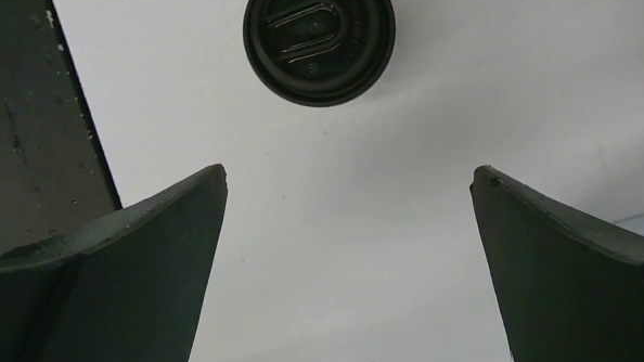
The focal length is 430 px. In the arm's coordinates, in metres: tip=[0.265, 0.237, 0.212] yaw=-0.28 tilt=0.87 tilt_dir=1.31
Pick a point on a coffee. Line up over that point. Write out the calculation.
Coffee: pixel (319, 29)
Where the gripper would land: (357, 143)
Gap right in the image ≈ -0.020 m
Gap up in the image ≈ 0.069 m
Image right, in the arm's axes = (cos(yaw), sin(yaw)) = (cos(-0.28), sin(-0.28)) = (0.961, -0.276)
Image up, in the arm's axes = (-sin(yaw), cos(yaw)) = (0.276, 0.961)
Move = gap right × image right + gap up × image up = -0.020 × (0.961, -0.276) + 0.069 × (0.276, 0.961) = (0.000, 0.072) m
New position = tip + move = (0.265, 0.237) + (0.000, 0.072) = (0.265, 0.309) m
Distance to move = √(0.000² + 0.072²) = 0.072 m
Lined up to begin with (within 0.02 m)? 0.072 ≥ 0.02, so no
